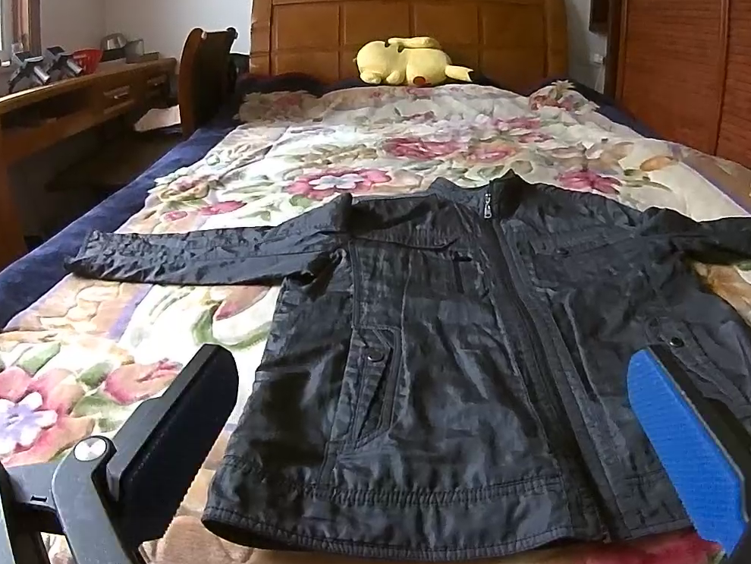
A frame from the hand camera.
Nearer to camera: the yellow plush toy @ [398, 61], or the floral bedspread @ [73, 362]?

The nearer one is the floral bedspread.

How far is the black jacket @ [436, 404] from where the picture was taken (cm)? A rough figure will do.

Approximately 32 centimeters.

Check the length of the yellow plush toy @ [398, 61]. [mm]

Maybe 356 millimeters.

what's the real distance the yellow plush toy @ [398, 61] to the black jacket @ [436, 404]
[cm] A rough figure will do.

The distance is about 159 centimeters.

